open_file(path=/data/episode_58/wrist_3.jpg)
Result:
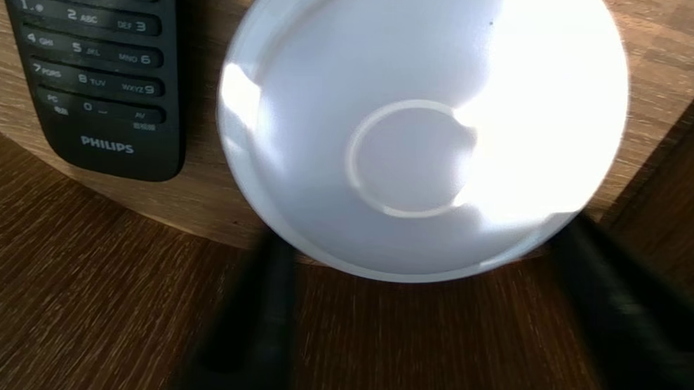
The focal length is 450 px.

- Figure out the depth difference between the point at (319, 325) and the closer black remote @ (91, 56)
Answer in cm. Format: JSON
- {"estimate_cm": 4}
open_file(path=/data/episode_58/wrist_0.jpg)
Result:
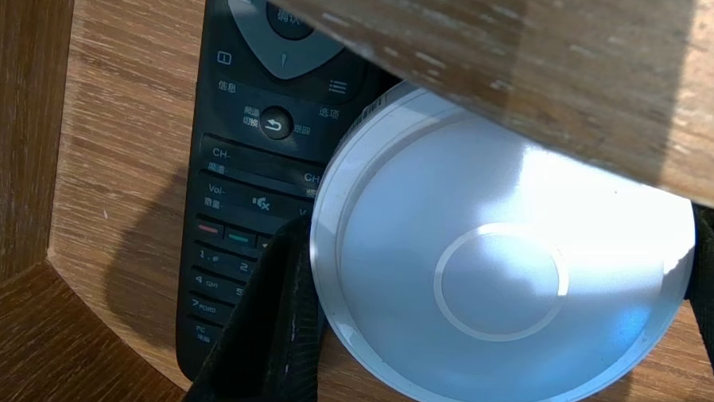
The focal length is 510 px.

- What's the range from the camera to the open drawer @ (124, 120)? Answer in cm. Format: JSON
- {"estimate_cm": 17}
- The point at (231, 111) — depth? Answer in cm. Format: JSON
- {"estimate_cm": 14}
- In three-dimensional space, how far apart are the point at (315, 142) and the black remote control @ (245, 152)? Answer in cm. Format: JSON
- {"estimate_cm": 2}
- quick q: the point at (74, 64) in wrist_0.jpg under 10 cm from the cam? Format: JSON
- {"estimate": false}
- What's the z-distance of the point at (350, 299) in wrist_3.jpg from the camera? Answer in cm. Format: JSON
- {"estimate_cm": 18}
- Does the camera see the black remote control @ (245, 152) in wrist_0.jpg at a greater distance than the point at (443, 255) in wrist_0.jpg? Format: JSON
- {"estimate": true}
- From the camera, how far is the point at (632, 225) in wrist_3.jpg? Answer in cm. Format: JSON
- {"estimate_cm": 16}
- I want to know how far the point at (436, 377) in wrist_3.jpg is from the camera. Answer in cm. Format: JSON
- {"estimate_cm": 15}
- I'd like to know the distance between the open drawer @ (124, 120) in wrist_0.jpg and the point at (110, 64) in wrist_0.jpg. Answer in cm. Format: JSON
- {"estimate_cm": 2}
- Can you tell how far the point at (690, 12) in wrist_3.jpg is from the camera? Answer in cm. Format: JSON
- {"estimate_cm": 13}
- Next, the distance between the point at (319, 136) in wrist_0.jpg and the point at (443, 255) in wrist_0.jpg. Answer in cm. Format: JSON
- {"estimate_cm": 7}
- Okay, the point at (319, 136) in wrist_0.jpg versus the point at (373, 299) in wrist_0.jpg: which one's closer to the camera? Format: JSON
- {"estimate": "point at (373, 299) in wrist_0.jpg"}
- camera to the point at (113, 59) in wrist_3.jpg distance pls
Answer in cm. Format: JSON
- {"estimate_cm": 13}
